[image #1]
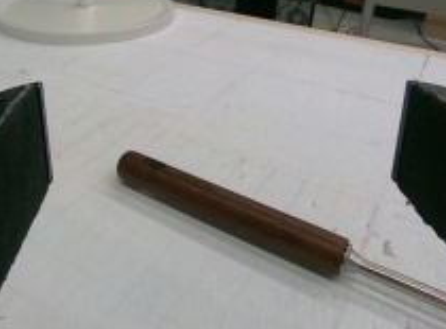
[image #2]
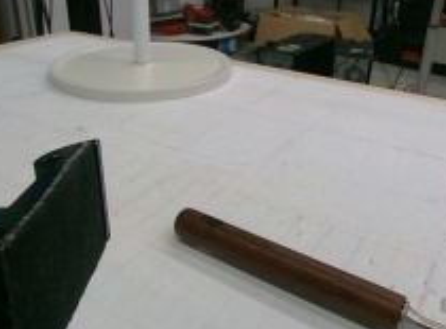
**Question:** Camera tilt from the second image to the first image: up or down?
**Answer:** down

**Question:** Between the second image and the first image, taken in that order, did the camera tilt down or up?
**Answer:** down

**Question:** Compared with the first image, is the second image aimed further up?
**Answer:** yes

